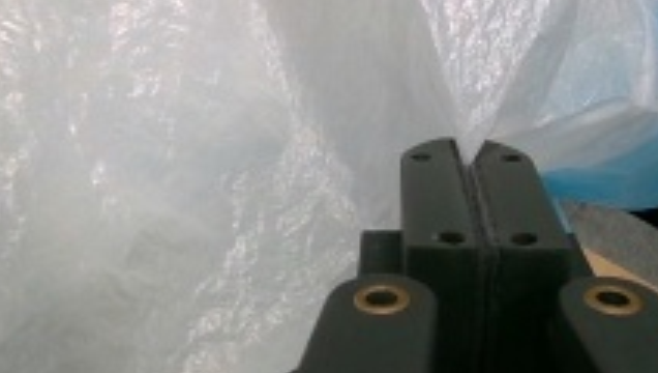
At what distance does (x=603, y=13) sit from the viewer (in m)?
0.127

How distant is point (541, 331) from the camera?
0.082 m

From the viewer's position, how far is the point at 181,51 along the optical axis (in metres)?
0.177

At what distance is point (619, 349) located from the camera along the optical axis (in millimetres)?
62

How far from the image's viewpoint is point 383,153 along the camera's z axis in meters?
0.144

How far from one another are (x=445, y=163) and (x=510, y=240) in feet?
0.083

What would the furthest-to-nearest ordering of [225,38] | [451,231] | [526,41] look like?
[225,38] > [526,41] > [451,231]

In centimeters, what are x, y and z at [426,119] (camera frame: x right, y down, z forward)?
(1.9, -1.3, 12.9)

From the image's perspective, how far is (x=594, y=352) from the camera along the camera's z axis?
0.062 meters

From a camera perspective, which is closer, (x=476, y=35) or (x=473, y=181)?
(x=473, y=181)

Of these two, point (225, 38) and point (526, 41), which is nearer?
point (526, 41)

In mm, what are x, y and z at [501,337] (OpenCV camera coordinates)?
(22, 19, 83)

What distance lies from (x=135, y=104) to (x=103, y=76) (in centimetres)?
1.1

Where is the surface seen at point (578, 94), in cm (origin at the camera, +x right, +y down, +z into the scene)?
(4.7, -1.7, 12.3)

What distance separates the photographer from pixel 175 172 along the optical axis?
0.173 meters

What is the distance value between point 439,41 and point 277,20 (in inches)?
2.19

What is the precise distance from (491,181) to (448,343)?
1.09 inches

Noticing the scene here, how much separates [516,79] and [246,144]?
0.242ft

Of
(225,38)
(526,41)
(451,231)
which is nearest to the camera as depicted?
(451,231)

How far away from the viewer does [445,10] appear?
12.6 centimetres

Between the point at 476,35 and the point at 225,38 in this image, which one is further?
the point at 225,38

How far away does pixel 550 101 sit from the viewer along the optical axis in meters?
0.123

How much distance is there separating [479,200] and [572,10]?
0.172ft
